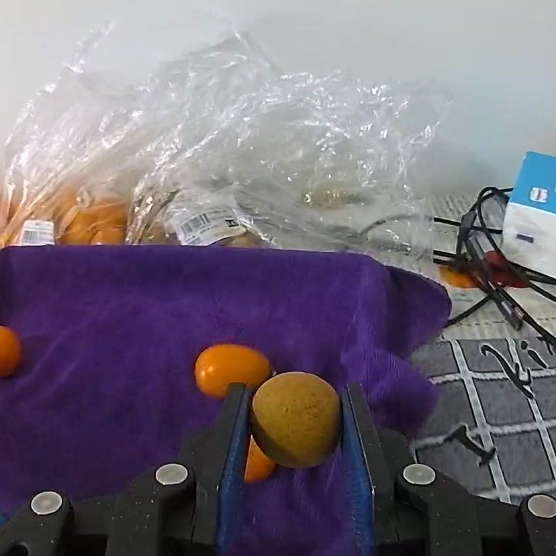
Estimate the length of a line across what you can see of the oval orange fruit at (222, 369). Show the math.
True size ≈ 4.2 cm
Edges: (194, 377), (266, 358)
Apparent size = √((266 - 194)² + (377 - 358)²) = 74 px
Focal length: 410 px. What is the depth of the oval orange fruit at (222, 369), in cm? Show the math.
Depth = focal length × true size / apparent size = 410 × 4.2 / 74 = 23.3 cm
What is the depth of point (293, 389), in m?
0.110
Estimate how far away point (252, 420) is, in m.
0.109
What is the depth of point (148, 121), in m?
0.346
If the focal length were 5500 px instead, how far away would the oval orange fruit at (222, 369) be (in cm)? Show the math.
Depth = focal length × true size / apparent size = 5500 × 4.2 / 74 = 312.2 cm
